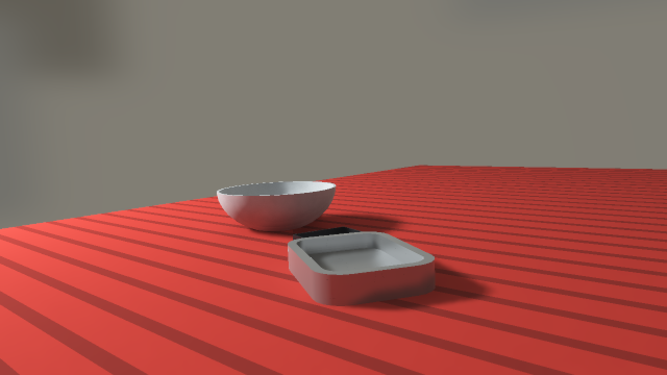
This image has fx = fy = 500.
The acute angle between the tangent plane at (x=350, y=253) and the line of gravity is 88°.
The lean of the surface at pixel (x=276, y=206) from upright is 21°.
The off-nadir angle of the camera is 83°.
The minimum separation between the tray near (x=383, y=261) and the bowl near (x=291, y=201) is 11.7 cm.
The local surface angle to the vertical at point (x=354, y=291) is 0°.
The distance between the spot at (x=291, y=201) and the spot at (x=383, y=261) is 18.8 cm.
